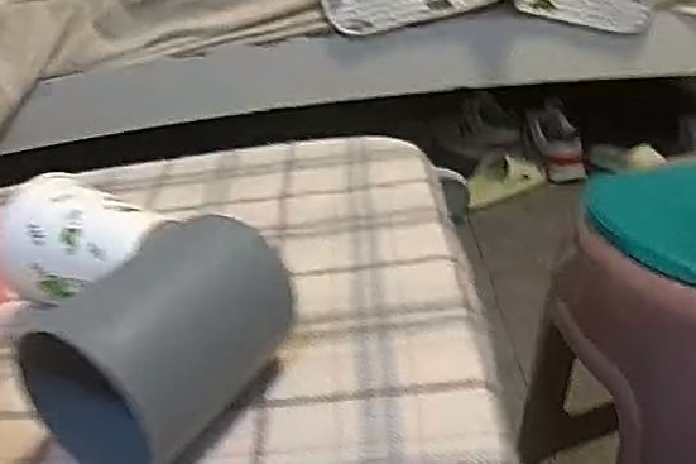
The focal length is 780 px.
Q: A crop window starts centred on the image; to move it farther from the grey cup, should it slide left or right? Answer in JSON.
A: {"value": "right"}
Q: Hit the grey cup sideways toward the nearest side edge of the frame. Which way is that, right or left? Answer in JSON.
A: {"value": "left"}
